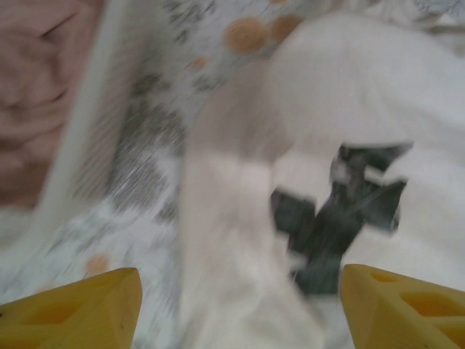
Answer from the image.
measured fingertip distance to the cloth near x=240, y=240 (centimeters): 14.4
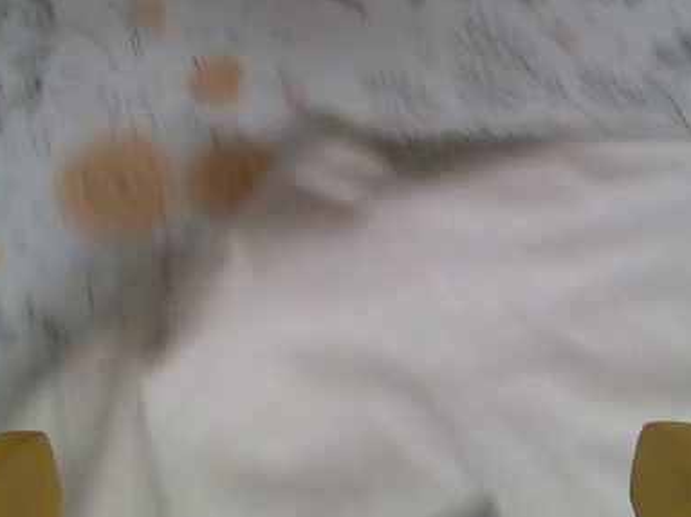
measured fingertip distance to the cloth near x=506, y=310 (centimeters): 18.0
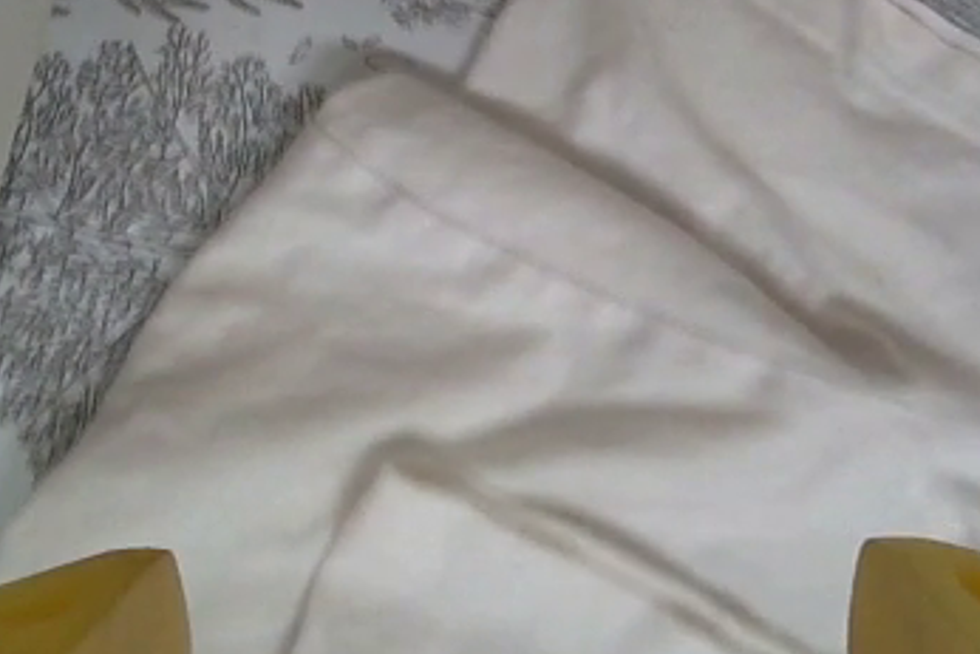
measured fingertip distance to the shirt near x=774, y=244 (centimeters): 19.0
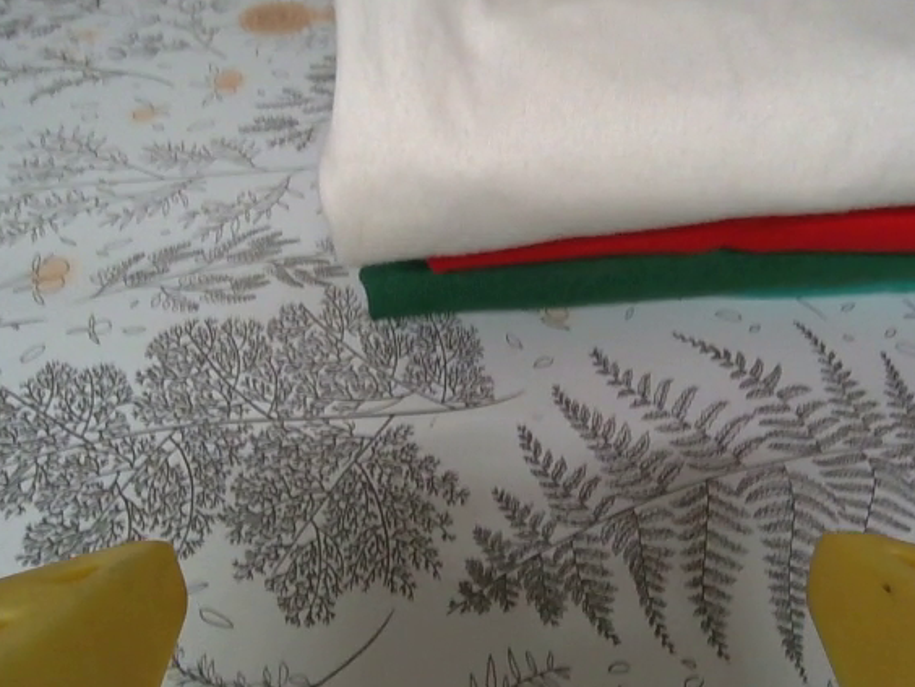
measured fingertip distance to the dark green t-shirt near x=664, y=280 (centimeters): 12.3
